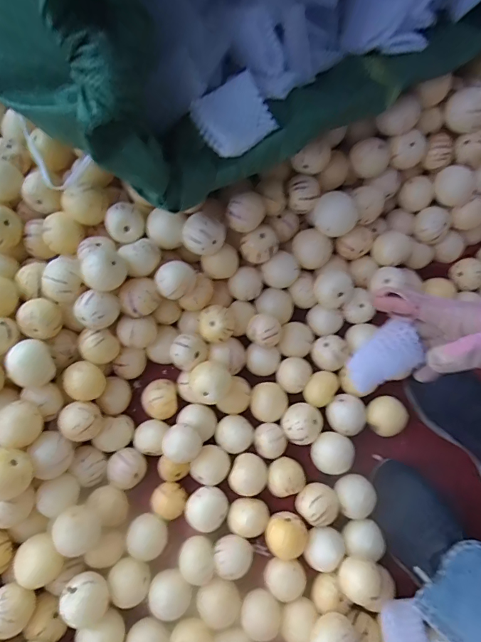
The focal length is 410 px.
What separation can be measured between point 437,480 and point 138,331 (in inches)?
17.71

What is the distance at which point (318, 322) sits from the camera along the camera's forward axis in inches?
22.21

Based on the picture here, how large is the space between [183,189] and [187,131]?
2.36 inches

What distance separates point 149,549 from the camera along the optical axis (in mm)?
477

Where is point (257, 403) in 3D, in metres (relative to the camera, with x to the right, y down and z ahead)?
(0.022, 0.109, 0.532)

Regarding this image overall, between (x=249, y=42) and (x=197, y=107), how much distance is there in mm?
85

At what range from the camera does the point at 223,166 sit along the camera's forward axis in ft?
1.383

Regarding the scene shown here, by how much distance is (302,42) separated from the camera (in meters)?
0.443

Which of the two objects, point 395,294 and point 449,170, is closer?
point 395,294

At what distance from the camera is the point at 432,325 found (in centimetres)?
36.3

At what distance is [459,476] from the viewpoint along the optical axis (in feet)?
1.803

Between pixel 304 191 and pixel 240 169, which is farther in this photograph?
pixel 304 191

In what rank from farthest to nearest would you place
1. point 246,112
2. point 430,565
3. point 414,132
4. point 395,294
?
point 414,132 → point 430,565 → point 246,112 → point 395,294

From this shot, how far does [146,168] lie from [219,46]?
0.151 metres

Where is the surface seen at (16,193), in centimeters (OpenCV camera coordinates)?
(-29.1, -16.5, 52.6)

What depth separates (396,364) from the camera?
1.260 ft

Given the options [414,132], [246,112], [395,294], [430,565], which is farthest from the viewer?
[414,132]

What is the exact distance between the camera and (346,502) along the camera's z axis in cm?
49.6

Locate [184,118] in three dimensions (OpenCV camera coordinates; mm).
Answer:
(-57, -208, 416)

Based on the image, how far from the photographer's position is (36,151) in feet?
1.685

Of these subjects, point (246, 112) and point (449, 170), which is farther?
point (449, 170)

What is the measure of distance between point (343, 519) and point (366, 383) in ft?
0.703

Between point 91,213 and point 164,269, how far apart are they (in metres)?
0.115
